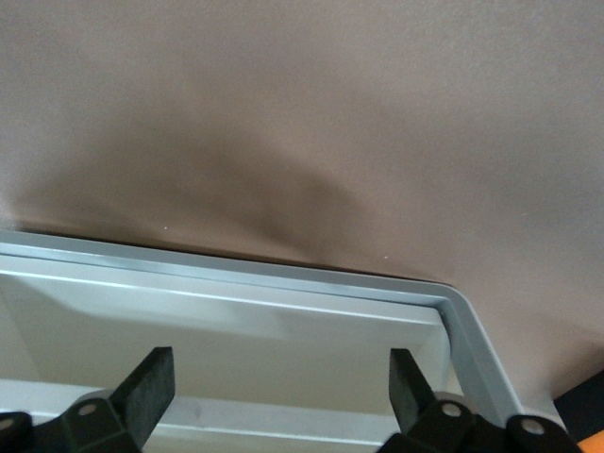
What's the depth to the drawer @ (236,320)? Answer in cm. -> 20.6 cm.
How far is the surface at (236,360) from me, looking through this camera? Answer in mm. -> 231 mm.
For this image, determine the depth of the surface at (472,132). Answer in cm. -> 16.4 cm.
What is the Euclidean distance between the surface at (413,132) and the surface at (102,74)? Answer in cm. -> 14.0 cm.
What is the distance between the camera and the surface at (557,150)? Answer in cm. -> 16.7 cm.
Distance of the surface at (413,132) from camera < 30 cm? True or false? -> True.
